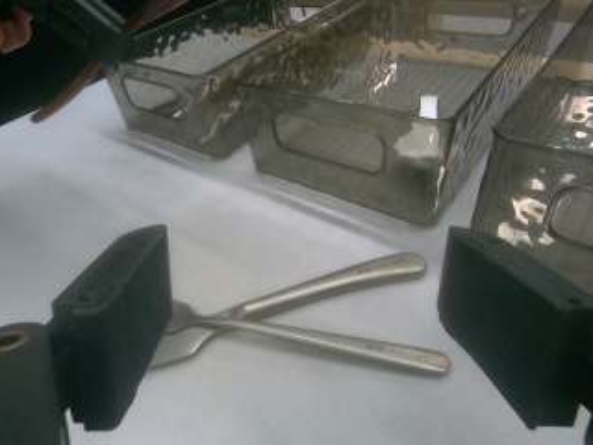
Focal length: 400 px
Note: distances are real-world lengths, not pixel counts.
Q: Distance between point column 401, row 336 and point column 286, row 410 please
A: About 2.7 inches apart.
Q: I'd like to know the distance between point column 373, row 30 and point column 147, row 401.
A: About 15.5 inches.
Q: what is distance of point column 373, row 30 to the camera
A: 16.5 inches, roughly.
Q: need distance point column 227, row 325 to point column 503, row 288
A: I get 6.5 inches.
